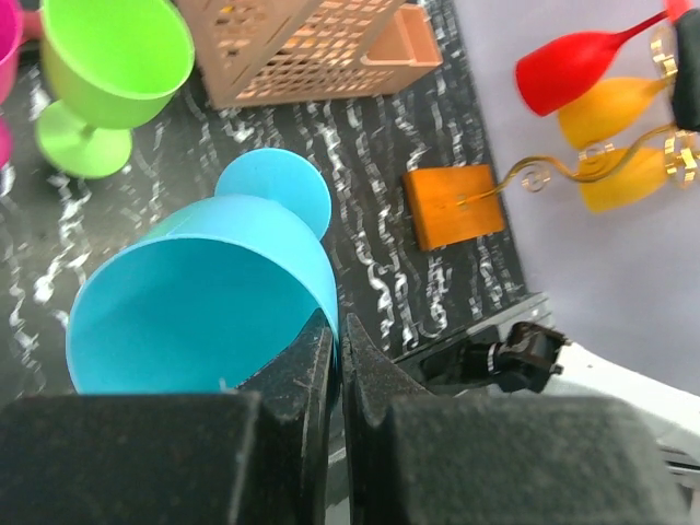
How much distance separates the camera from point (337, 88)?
about 21.6 inches
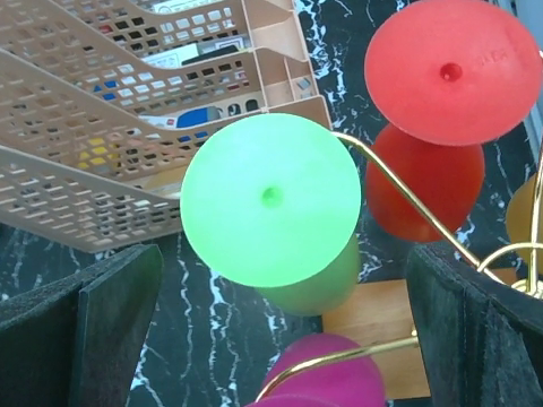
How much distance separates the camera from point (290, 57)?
about 20.9 inches
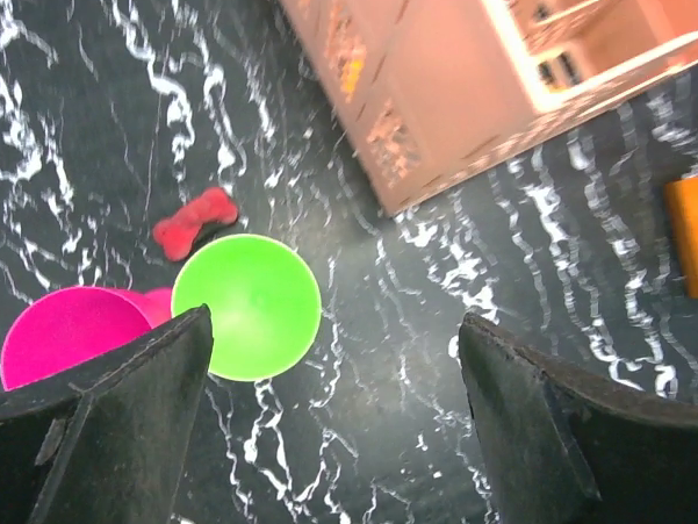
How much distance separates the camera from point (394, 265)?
about 17.0 inches
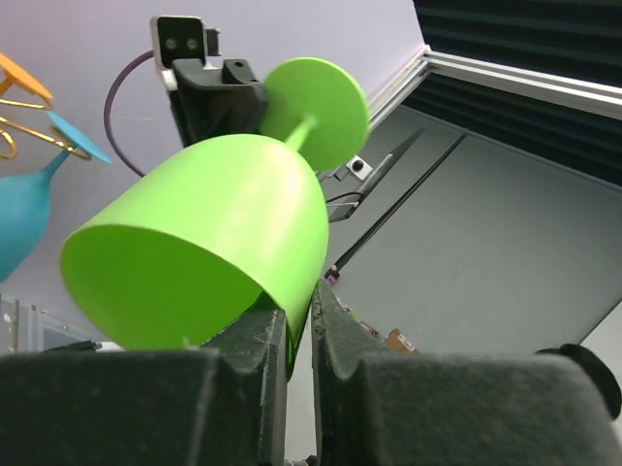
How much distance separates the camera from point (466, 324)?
about 92.3 inches
